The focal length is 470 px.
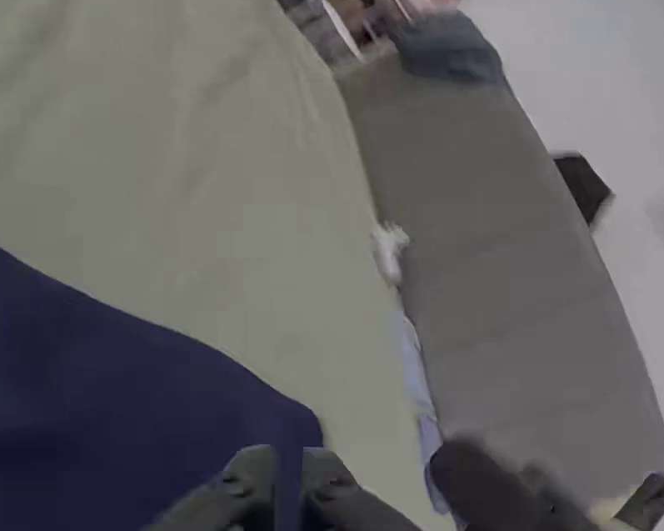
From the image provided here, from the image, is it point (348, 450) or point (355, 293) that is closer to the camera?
point (348, 450)

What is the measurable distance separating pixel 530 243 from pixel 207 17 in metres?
0.652

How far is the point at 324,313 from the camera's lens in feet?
1.832

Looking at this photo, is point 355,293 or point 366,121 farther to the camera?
point 366,121

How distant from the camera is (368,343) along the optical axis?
66.1cm

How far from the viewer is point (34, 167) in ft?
0.805

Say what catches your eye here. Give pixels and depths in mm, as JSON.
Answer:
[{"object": "shirt", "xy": [16, 398], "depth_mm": 179}]

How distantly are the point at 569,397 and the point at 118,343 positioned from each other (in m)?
0.701

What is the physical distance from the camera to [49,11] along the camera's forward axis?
0.290 m

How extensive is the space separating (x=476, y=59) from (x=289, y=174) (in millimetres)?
629

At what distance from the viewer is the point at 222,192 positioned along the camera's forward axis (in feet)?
1.454

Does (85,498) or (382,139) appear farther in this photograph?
(382,139)

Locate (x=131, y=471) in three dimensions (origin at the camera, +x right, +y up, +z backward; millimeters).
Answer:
(-104, -110, -220)

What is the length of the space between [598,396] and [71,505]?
75.2 cm

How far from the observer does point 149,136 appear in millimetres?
366

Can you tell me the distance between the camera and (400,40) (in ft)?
3.385

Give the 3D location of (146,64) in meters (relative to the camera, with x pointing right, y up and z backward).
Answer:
(-0.172, 0.189, -0.395)

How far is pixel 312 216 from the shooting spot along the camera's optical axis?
0.640 metres
